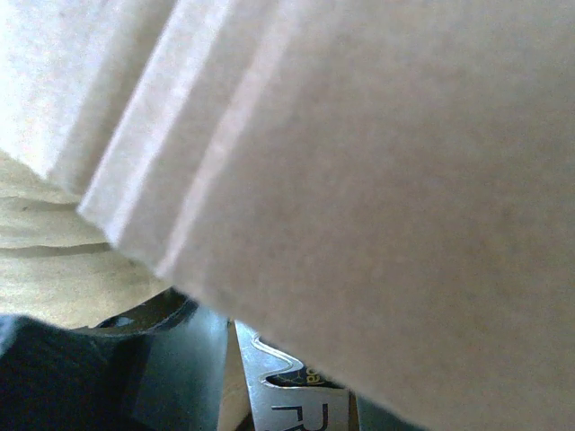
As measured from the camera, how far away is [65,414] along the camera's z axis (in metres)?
0.027

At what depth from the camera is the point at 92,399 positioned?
29 mm

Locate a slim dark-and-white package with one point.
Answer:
(301, 399)

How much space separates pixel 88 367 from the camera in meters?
0.031

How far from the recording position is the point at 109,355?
0.032 meters

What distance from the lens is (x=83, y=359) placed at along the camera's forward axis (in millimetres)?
31

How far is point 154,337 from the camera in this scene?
0.106 ft

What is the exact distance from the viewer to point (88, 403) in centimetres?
3.0

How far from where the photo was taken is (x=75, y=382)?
3.0 cm
